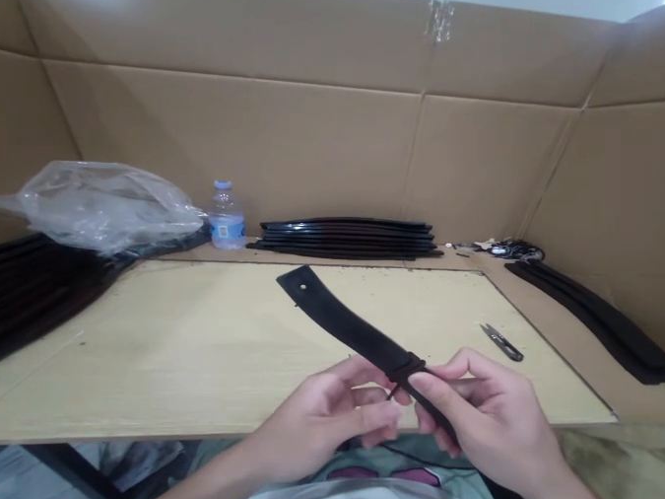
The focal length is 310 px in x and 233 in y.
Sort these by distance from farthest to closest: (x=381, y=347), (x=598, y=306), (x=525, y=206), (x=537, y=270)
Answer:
1. (x=525, y=206)
2. (x=537, y=270)
3. (x=598, y=306)
4. (x=381, y=347)

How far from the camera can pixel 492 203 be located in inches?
30.59

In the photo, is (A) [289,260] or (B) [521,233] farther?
(B) [521,233]

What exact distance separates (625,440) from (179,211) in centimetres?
88.3

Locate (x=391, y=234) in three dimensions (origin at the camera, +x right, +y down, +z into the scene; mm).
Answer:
(145, -48, 754)

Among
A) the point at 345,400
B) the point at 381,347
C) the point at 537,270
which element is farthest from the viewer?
the point at 537,270

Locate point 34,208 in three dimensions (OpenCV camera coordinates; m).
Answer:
(-0.436, -0.078, 0.518)

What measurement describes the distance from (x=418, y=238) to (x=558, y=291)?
1.106 feet

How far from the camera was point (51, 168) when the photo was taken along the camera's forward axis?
534mm

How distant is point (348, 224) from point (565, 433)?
0.697m

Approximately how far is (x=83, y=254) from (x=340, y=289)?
46.9 cm

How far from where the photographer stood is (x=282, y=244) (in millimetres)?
745

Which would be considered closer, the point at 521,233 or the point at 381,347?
the point at 381,347

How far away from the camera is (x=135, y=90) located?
0.683m

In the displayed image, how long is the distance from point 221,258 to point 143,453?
800 mm

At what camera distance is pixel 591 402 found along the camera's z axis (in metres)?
0.328

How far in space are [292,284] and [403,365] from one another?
0.110m

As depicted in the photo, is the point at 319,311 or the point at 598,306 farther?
the point at 598,306

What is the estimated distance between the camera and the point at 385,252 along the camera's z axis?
2.429 ft

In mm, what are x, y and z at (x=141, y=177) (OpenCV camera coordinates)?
(-327, -164, 589)

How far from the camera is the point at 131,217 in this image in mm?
656

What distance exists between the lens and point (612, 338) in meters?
0.435

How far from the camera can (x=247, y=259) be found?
710 mm
